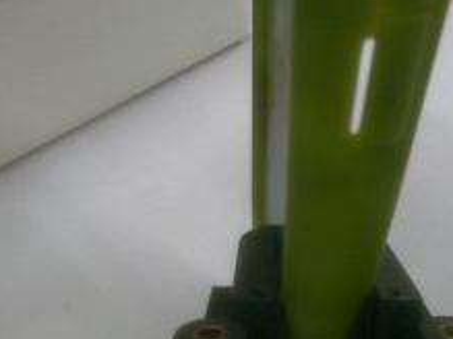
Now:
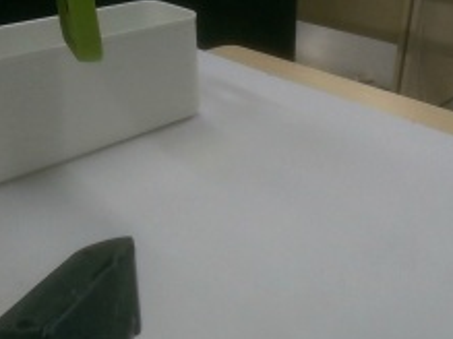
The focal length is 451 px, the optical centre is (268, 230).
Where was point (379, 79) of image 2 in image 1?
out of view
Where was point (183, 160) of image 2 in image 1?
[241, 107]
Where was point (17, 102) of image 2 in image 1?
[22, 52]
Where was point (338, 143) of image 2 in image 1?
[442, 67]
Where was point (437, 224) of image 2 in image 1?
out of view
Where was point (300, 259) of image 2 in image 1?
[427, 256]
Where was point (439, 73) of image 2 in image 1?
out of view
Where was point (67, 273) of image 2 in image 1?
on the gripper
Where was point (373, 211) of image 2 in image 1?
out of view
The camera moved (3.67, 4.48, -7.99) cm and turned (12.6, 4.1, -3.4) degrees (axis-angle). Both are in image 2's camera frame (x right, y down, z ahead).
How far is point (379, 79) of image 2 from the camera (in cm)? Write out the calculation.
Same point in image 1: out of view, so can't triangulate
Depth by eye: about 242.6 cm
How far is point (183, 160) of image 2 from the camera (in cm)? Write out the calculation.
Same point in image 1: (241, 107)
Lens distortion: small
Corrected for the turn = (241, 107) rotated by (-12.6, -4.1, 3.4) degrees = (214, 206)
Disparity in y = 206 - 160 = 46 px
Pixels from centre = 206 - 230 = -24 px
Depth = (focal length * move down - pixels from centre * move ahead) / disparity = (451 * 4.48 - (-24) * (-7.99)) / 46 = (2020.48 - 191.76) / 46 = 1828.72 / 46 = 39.8 cm
